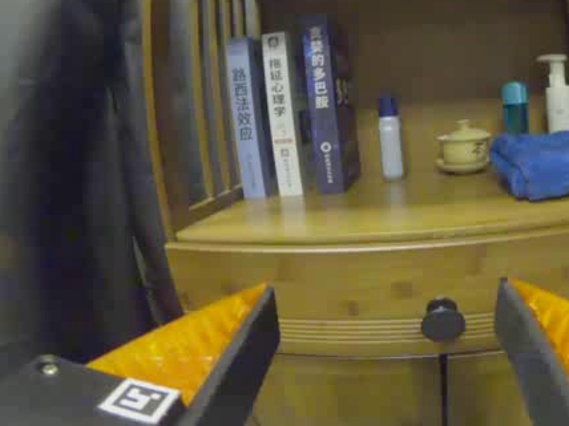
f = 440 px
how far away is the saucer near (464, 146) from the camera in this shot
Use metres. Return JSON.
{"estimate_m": 0.556}
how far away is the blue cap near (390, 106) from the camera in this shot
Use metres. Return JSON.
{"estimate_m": 0.592}
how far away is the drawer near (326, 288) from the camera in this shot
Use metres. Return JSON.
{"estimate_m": 0.392}
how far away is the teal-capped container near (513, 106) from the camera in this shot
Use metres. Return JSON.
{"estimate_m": 0.528}
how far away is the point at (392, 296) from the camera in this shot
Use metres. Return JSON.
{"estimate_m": 0.375}
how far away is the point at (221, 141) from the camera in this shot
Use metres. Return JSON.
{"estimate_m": 0.568}
